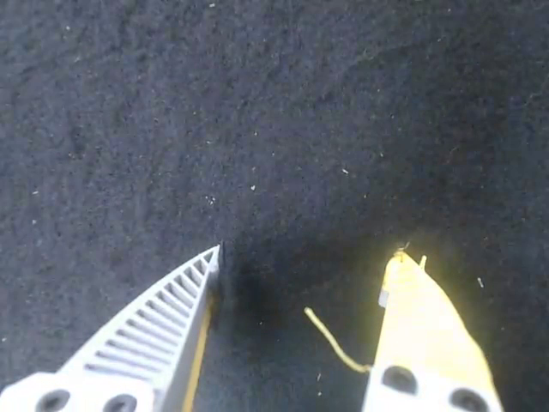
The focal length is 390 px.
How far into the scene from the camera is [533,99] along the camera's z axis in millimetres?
136

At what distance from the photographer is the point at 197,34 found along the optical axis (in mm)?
145

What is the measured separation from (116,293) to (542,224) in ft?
0.49

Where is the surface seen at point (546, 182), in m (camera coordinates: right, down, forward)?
(0.096, -0.006, 0.134)

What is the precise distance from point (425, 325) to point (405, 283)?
0.057 feet

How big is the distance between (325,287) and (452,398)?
6.5 centimetres

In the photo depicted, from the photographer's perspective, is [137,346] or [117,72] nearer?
[137,346]

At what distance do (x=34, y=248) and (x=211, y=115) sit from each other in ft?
0.26

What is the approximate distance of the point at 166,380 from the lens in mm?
83

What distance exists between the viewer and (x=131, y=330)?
0.10 m

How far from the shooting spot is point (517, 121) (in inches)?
5.35

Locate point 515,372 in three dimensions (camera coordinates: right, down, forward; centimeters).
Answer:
(8.4, 5.7, 13.0)

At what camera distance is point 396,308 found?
3.93 inches

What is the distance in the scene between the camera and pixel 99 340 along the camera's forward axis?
93 mm

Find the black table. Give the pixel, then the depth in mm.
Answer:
(257, 103), 141 mm

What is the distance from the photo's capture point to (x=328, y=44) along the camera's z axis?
142 millimetres

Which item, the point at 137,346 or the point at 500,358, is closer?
the point at 137,346
